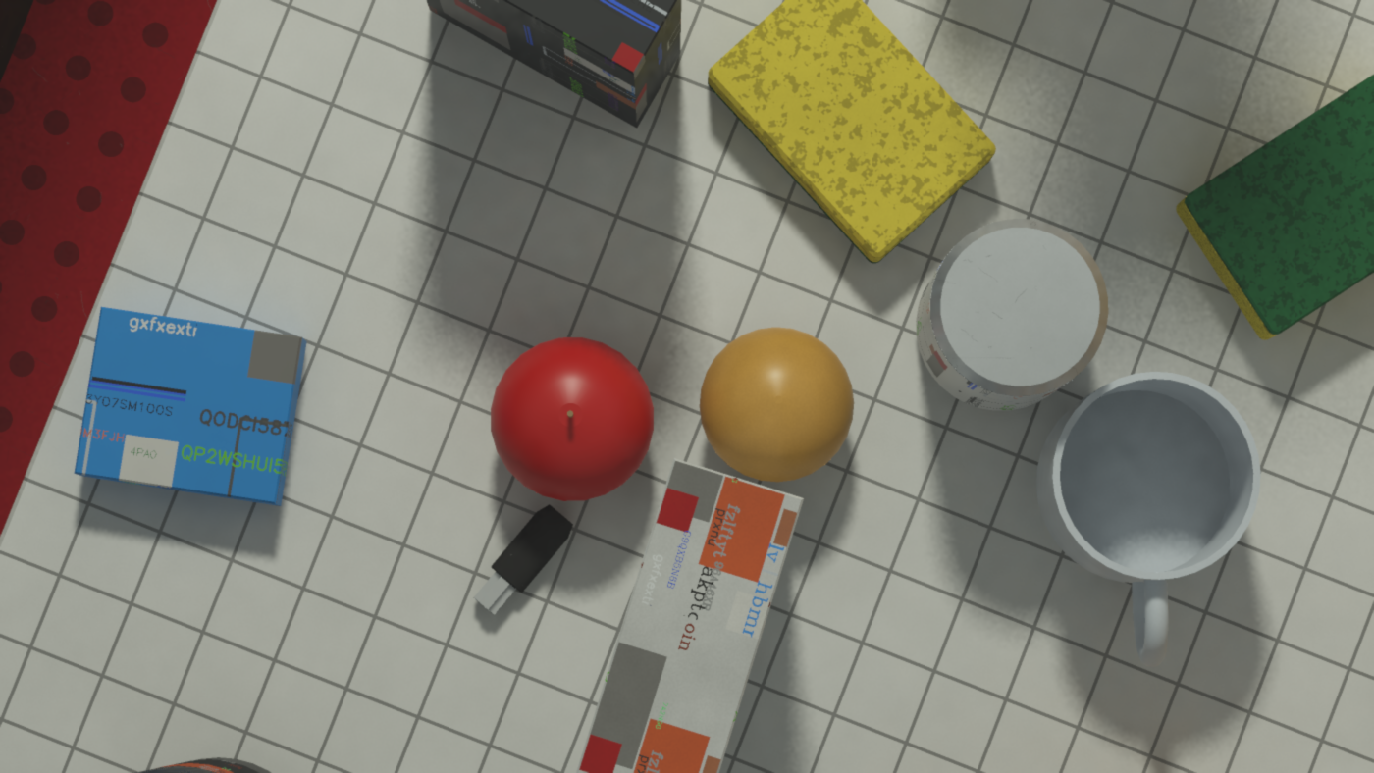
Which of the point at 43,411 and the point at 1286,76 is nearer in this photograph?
the point at 1286,76

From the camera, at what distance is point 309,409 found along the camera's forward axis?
1.88m

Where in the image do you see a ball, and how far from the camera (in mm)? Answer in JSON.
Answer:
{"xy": [776, 404], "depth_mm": 1815}

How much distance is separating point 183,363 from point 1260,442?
47.1 centimetres

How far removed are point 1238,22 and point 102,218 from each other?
100.5 centimetres

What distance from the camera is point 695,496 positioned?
1663 millimetres

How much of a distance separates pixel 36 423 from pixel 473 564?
2.840 ft

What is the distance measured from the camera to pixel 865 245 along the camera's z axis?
6.090 ft

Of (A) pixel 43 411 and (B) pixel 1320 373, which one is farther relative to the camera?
(A) pixel 43 411

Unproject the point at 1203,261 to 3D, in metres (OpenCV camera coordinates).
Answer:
(0.227, -0.055, 1.887)

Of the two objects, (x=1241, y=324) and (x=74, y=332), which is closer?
(x=1241, y=324)

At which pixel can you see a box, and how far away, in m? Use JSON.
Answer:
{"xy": [190, 406], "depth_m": 1.853}

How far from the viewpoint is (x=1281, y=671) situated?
1.88 meters

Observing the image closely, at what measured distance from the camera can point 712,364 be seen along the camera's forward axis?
6.047 feet

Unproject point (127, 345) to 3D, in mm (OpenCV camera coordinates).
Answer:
(-242, -18, 1854)

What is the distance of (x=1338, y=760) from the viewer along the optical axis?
187.3 cm

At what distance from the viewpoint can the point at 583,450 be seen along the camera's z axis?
1.82m

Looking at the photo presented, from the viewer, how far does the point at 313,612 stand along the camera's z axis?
187.5cm

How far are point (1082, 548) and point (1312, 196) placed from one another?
0.617 feet
